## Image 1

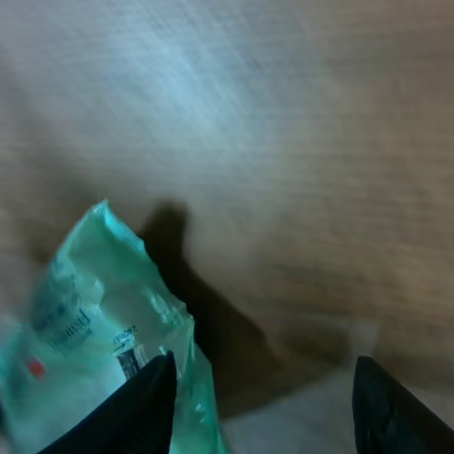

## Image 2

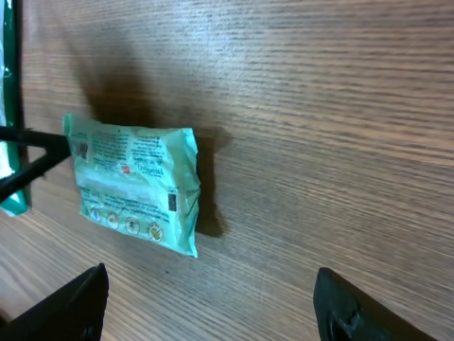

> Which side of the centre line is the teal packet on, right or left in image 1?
left
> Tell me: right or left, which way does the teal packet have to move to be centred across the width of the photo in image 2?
right
